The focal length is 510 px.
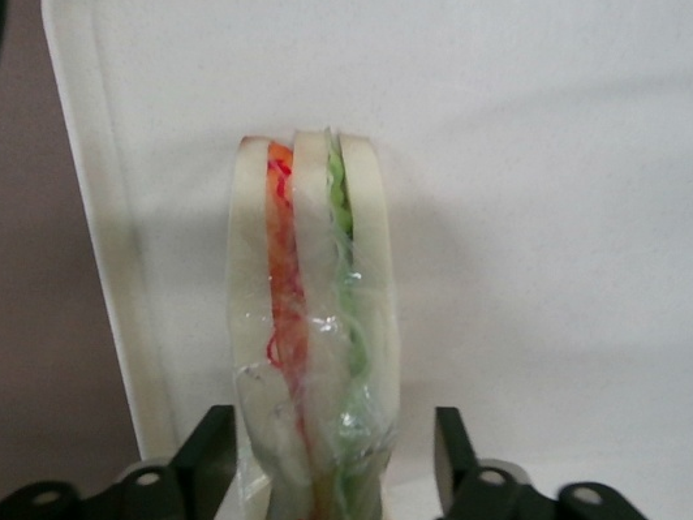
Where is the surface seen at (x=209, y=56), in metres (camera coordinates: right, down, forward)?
(-0.048, -0.071, 0.181)

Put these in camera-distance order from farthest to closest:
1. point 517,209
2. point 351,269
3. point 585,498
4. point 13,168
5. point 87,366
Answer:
point 87,366, point 13,168, point 517,209, point 351,269, point 585,498

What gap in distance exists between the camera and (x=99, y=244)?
0.203 m

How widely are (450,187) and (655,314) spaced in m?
0.092

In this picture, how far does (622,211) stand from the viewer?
0.176 meters

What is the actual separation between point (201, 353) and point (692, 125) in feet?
0.665

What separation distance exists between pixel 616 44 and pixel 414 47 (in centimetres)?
6.7

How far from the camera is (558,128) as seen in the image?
17.1 centimetres

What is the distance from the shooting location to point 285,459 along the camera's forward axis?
0.449 ft

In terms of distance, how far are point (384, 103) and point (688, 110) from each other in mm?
103

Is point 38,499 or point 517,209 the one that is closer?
point 38,499

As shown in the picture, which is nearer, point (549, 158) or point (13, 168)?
point (549, 158)

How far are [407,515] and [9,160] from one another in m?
0.220

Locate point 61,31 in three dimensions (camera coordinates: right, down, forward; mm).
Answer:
(-99, -80, 182)

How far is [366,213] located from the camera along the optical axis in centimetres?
16.0

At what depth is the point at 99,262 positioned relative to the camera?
0.204 m

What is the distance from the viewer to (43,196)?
0.207 meters

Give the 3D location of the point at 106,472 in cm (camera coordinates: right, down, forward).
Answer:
(-11.2, 9.9, 24.0)

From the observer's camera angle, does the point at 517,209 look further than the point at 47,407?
No

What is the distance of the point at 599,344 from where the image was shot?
18.9 centimetres

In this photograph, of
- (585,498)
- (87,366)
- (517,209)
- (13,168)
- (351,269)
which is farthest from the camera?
(87,366)

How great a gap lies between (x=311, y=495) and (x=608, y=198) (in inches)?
5.49

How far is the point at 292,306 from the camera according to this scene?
0.486 ft
